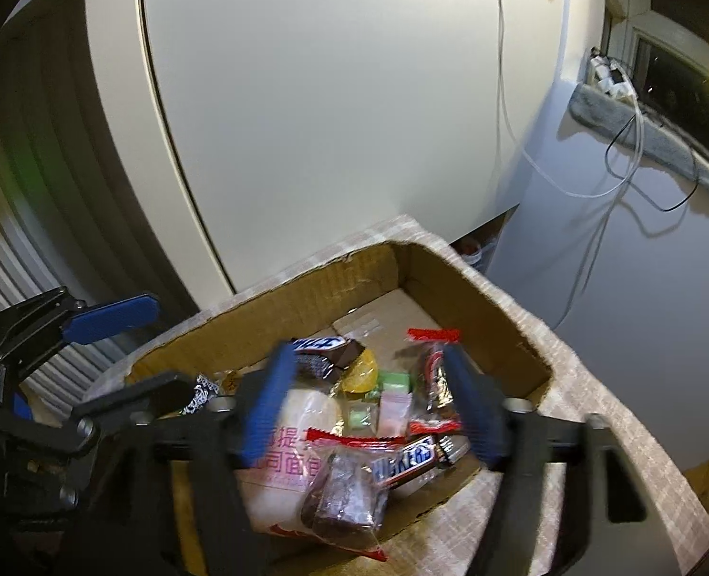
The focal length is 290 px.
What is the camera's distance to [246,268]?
28.7 cm

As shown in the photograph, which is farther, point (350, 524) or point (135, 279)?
point (135, 279)

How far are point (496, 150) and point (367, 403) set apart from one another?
42.7 centimetres

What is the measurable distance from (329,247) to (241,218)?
0.109m

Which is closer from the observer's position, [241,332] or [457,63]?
[241,332]

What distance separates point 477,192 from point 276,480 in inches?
19.12

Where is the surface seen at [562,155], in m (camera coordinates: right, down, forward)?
(0.421, -0.264, 0.441)

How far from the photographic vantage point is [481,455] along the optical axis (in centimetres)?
6.8

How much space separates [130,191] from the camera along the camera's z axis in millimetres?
161

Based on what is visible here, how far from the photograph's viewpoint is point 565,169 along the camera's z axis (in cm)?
45.1

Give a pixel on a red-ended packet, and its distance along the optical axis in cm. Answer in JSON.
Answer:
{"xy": [434, 376], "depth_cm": 18.6}

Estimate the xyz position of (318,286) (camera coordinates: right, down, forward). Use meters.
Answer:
(-0.028, -0.001, 0.229)

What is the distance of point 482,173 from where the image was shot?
426 mm

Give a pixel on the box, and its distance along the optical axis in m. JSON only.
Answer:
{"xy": [484, 305], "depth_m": 0.199}

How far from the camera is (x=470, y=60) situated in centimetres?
25.4

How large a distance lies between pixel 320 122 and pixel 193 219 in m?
0.138

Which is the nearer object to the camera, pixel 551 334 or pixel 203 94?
pixel 203 94

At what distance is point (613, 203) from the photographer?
0.384 m

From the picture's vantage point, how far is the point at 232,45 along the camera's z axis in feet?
0.460
